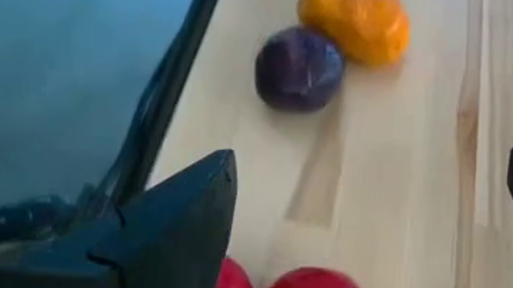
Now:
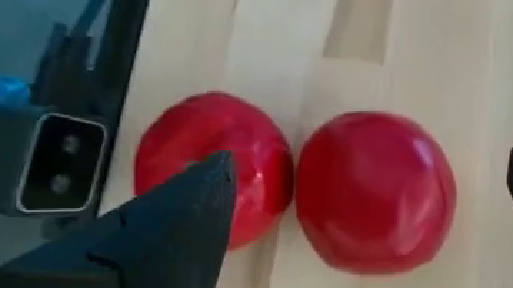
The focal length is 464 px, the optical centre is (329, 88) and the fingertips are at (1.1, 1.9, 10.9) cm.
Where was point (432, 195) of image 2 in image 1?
out of view
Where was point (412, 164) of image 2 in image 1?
out of view
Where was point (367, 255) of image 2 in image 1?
out of view
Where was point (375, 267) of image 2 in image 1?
out of view
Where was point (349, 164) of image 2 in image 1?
out of view
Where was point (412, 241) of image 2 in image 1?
out of view
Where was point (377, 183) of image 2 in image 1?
out of view
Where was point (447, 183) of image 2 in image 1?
out of view
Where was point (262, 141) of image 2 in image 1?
[236, 286]
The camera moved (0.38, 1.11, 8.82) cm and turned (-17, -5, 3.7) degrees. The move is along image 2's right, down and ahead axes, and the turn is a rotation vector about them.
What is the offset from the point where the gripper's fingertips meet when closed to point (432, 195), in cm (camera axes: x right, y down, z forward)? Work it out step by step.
In image 1: out of view, so can't triangulate
Depth ≈ 16.9 cm
Right of the camera = (x − centre x) × depth ÷ focal length = (432 − 329) × 16.9 ÷ 464 = 3.8 cm
Down from the camera = (y − centre y) × depth ÷ focal length = (195 − 88) × 16.9 ÷ 464 = 3.9 cm
Offset = (right, down, depth) − fingertips = (3.8, 3.9, 16.9) − (1.1, 1.9, 10.9) = (2.7, 2.0, 6.0) cm
Between the fingers? no
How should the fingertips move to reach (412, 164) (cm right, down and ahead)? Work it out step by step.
In image 1: out of view, so can't triangulate
Depth ≈ 17.1 cm
Right of the camera = (x − centre x) × depth ÷ focal length = (412 − 329) × 17.1 ÷ 464 = 3.1 cm
Down from the camera = (y − centre y) × depth ÷ focal length = (164 − 88) × 17.1 ÷ 464 = 2.8 cm
Offset = (right, down, depth) − fingertips = (3.1, 2.8, 17.1) − (1.1, 1.9, 10.9) = (2.0, 0.9, 6.2) cm
Between the fingers? no
